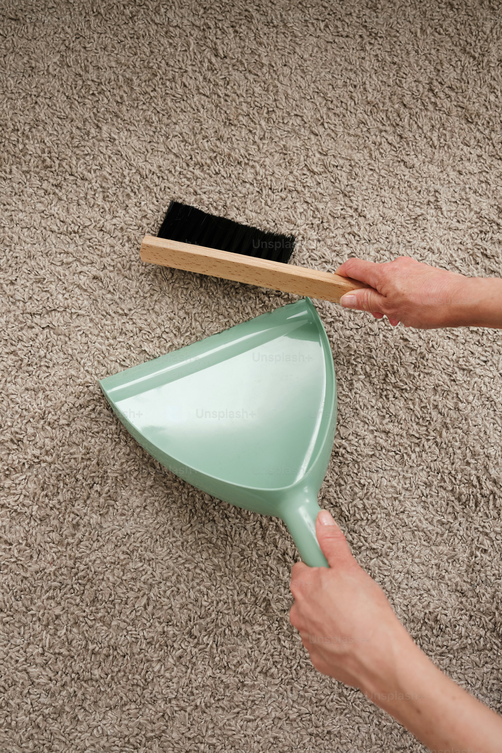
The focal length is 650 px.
Query: I'd like to know the width of the hand brush @ (x=238, y=255). Reply in plain English.
Result: Close to 2.1 inches.
Query: Distance of the mint green dustpan @ (x=244, y=416) relative to the black bristle @ (x=223, y=234)? Reply in plain English.
Result: Just about 7.1 inches.
Query: What's the span of the black bristle along its longest direction? Reply in plain English.
Result: Somewhere around 5.1 inches.
Query: Compute the depth of the dustpan handle @ (x=304, y=525) in camera coordinates. Reply in plain English.
Result: Depth: 22.7 inches.
Query: How wide does the hand have to open to take the dustpan handle @ (x=304, y=525)? Reply in plain English.
Result: Looks like 0.9 inches.
Query: Tell me the distance between the camera and the black bristle. Reply in plain English.
Result: The black bristle sits about 25.2 inches away.
